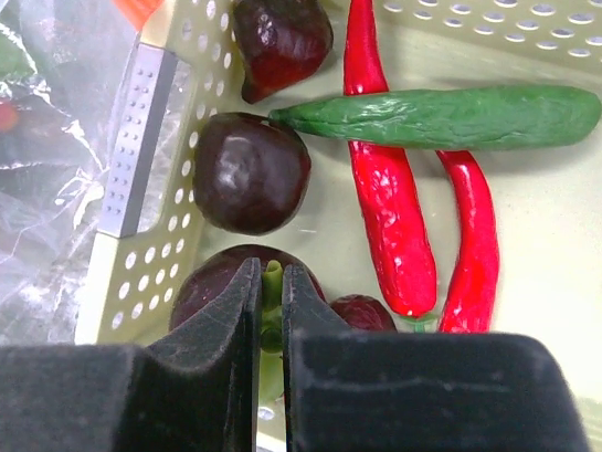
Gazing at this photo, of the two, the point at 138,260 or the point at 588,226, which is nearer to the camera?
the point at 138,260

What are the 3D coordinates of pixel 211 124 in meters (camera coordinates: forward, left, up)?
(0.204, 0.042, 0.048)

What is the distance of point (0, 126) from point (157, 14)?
93mm

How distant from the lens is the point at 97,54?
0.185m

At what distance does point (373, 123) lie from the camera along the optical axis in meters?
0.201

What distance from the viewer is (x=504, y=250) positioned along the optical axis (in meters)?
0.236

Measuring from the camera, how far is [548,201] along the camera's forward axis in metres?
0.230

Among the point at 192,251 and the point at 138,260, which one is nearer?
the point at 138,260

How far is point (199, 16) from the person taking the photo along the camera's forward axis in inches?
7.21

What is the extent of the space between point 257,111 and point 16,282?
160 mm

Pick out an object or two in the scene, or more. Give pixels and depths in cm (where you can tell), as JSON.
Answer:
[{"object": "zip-top bag", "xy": [10, 177]}, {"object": "basket", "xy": [143, 144], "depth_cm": 17.4}]

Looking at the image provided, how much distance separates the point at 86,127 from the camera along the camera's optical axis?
7.56 inches

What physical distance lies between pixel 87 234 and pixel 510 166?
0.253 metres

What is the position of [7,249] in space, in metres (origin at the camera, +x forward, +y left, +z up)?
(0.214, 0.148, -0.012)

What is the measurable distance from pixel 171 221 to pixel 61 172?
0.056 metres

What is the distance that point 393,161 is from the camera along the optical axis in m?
0.219

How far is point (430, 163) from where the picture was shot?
23.4 cm

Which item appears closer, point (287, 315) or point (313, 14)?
point (287, 315)
